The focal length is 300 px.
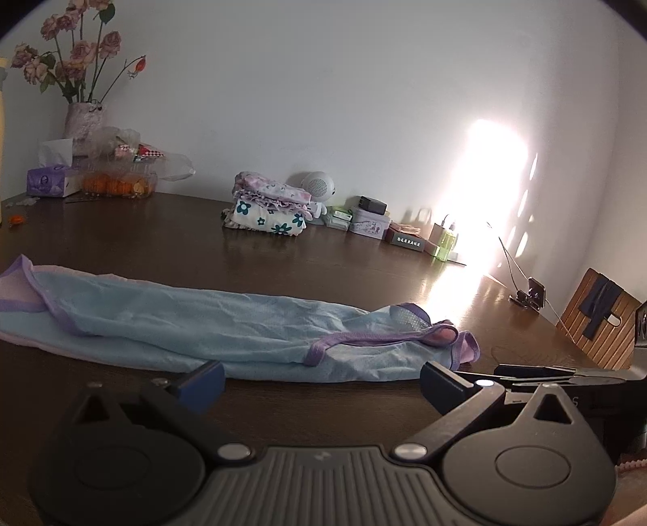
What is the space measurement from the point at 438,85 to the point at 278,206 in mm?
626

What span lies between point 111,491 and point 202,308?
0.234m

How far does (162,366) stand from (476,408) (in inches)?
7.87

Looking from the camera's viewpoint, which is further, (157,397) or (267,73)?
(267,73)

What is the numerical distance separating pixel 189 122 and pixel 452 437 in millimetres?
853

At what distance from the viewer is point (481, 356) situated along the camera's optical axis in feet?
1.136

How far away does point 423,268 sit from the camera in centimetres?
64.8

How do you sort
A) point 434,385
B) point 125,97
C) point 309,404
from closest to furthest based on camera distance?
point 434,385
point 309,404
point 125,97

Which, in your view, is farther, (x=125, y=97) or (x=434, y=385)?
(x=125, y=97)

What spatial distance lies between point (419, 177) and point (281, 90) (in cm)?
46.3

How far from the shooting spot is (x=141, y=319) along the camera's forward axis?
0.706 ft

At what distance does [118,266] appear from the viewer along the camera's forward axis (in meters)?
0.303

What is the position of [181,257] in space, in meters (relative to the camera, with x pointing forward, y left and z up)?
(0.376, 0.193, 0.049)

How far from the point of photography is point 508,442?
2.12 inches

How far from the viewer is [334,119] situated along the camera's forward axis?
70.7 cm

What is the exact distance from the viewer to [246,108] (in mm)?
660

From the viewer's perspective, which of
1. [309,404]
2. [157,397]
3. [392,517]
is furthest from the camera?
[309,404]

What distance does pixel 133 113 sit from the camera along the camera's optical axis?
59.5 centimetres

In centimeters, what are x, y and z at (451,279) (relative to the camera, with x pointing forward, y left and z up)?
(63.9, -28.8, 3.1)

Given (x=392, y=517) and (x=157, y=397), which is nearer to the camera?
(x=392, y=517)

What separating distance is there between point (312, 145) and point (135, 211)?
475 millimetres

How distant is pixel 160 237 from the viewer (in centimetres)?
41.6

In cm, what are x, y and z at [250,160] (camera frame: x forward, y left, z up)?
(72.6, 19.5, 35.1)
